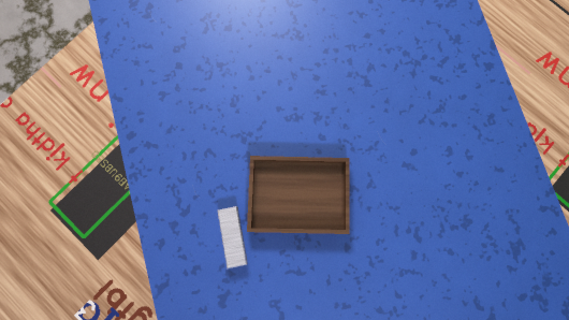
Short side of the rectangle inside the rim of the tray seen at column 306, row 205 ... 0.059 m
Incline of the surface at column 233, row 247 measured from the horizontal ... 0 deg
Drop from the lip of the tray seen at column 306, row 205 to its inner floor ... 0.011 m
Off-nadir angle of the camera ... 9 deg
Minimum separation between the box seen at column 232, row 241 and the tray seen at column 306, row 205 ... 0.005 m
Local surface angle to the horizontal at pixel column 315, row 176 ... 0 deg
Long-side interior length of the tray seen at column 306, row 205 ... 0.081 m
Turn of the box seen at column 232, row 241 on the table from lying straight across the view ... 79 deg
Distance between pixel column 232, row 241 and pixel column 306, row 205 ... 0.071 m
